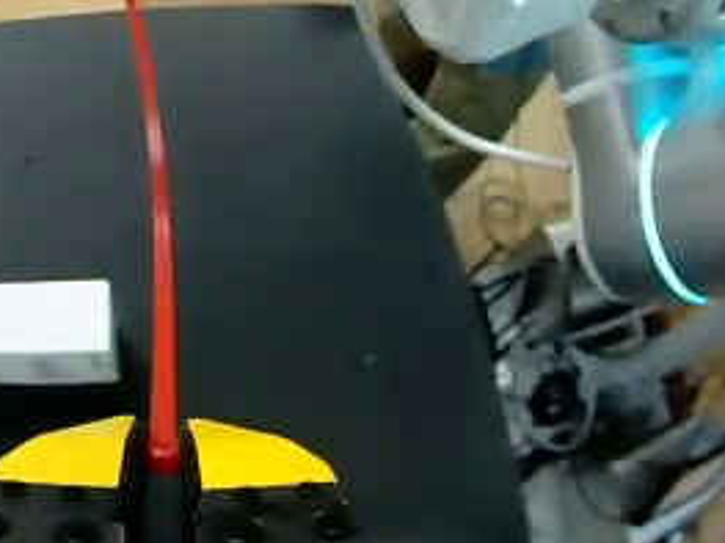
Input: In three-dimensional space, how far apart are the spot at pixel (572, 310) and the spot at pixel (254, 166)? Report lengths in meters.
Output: Just about 0.883 meters.
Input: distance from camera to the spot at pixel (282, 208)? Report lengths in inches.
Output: Its depth is about 25.9 inches.
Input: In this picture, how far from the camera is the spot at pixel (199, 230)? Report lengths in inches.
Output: 24.3 inches from the camera.
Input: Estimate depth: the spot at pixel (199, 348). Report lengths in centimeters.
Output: Close to 56.2 centimeters.
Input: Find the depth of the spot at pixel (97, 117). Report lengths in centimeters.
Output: 63.6 centimeters, roughly.
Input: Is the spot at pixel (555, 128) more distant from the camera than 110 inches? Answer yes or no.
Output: no
